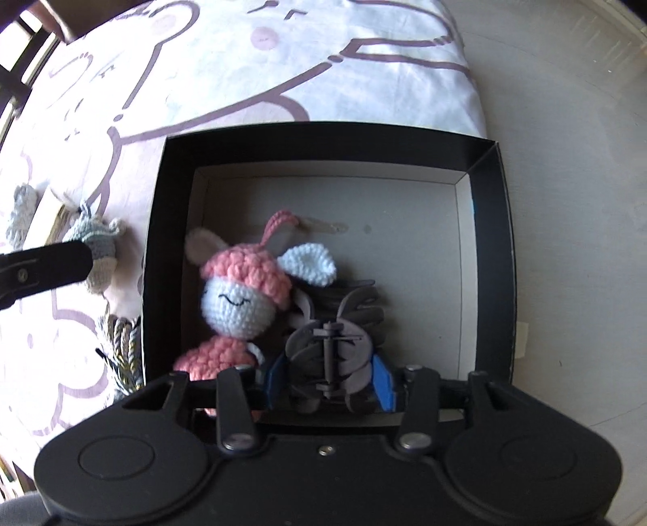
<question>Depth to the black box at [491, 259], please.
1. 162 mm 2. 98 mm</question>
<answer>1. 162 mm</answer>
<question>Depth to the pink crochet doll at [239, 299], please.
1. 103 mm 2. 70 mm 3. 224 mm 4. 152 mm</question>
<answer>4. 152 mm</answer>
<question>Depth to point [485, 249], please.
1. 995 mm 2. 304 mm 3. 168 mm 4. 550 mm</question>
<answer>3. 168 mm</answer>
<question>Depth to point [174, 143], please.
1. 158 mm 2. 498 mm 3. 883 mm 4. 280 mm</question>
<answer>1. 158 mm</answer>
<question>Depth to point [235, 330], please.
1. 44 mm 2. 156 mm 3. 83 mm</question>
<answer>2. 156 mm</answer>
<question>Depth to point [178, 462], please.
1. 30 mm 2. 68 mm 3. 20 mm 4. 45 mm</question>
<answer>4. 45 mm</answer>
